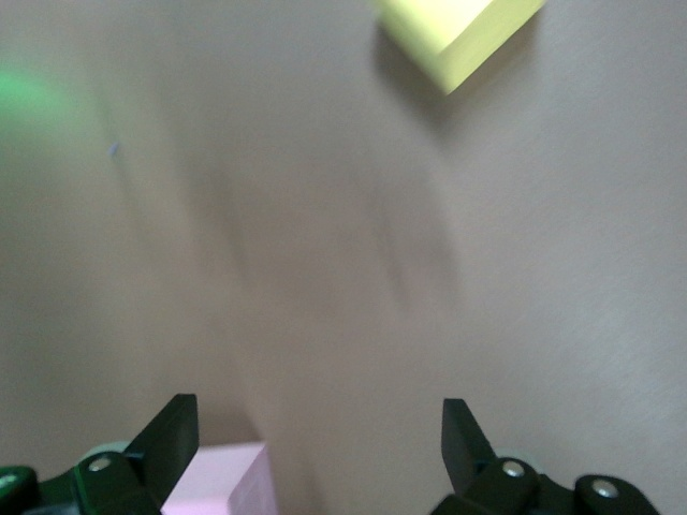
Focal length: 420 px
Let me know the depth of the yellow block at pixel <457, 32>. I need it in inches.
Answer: 6.6
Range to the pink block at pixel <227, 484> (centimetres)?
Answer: 23.2
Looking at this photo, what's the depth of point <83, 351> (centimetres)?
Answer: 31.9
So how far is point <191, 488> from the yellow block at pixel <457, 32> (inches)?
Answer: 10.5
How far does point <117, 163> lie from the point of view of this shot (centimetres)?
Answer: 29.6
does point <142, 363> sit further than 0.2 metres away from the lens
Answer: Yes.
